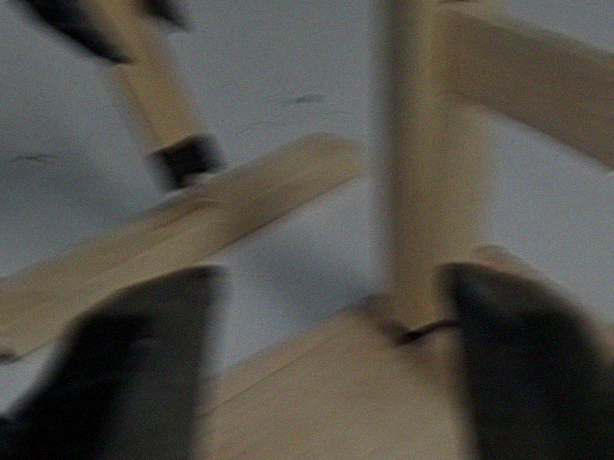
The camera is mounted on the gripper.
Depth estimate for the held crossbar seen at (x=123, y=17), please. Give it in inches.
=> That's 11.1 inches.
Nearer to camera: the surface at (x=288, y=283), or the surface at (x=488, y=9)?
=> The surface at (x=488, y=9) is nearer the lens.
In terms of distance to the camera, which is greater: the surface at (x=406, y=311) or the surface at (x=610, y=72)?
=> The surface at (x=406, y=311) is deeper.
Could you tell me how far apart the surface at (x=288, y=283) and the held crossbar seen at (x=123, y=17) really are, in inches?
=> Somewhere around 5.4 inches.
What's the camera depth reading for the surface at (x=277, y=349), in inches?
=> Around 10.1 inches.
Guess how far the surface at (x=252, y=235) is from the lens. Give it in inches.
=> Maybe 13.3 inches.
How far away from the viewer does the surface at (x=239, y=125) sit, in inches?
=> I'd say 17.1 inches.
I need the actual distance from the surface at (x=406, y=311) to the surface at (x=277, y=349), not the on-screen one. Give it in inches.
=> 2.1 inches
